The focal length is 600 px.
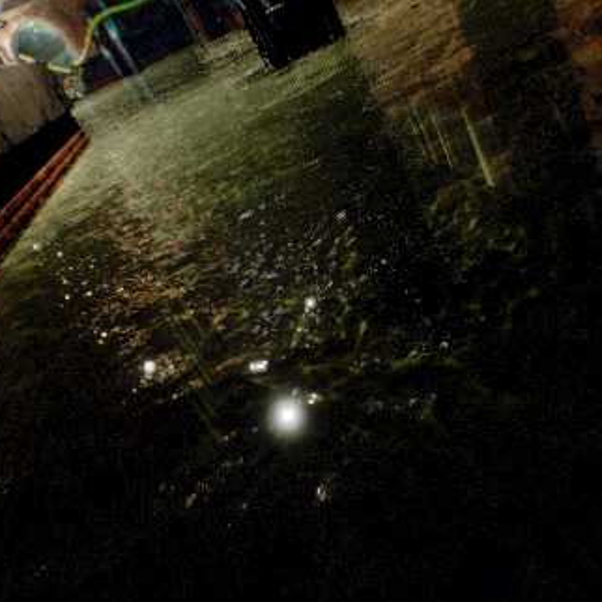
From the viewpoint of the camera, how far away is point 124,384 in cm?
483

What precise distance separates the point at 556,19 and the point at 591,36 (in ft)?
1.51

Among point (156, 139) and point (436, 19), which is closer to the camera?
point (436, 19)

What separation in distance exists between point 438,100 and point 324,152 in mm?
3439

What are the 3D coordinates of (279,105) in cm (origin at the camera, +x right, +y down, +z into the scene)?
(-85, -808, 2375)

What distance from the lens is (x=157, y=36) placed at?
35046 mm

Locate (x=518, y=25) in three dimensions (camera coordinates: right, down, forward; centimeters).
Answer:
(220, -280, 567)

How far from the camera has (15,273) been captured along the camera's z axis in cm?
397

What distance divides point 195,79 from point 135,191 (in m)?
13.2

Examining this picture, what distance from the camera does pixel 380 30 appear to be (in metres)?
9.39

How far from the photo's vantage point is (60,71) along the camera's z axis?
44361 mm

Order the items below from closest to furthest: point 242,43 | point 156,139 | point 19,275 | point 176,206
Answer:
point 19,275
point 176,206
point 242,43
point 156,139

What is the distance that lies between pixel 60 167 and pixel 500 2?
4846 millimetres

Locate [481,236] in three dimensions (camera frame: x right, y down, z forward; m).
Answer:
(2.59, -0.96, 8.38)

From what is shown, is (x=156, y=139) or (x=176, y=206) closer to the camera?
(x=176, y=206)

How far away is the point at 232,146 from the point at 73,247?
2021 centimetres

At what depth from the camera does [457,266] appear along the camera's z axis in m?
8.34

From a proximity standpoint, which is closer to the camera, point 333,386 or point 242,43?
point 333,386

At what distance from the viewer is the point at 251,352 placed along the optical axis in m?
8.67

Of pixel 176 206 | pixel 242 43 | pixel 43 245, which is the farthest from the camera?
pixel 242 43

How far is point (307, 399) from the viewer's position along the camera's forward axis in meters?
7.47

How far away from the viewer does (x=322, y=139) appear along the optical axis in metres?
6.15

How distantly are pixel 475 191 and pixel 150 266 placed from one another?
4820 millimetres
